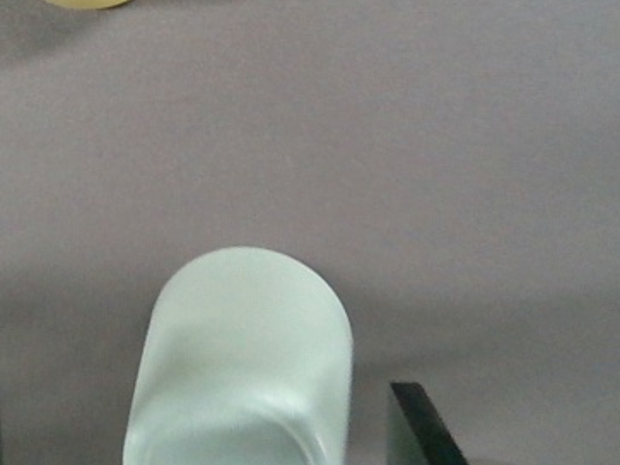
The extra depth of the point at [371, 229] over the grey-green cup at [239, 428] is 10 cm.
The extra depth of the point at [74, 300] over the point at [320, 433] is 10 cm.
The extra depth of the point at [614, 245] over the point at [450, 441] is 12 cm.
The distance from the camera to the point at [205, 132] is 23 cm.
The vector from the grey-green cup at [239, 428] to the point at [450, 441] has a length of 4 cm.
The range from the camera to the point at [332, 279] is 25 cm.
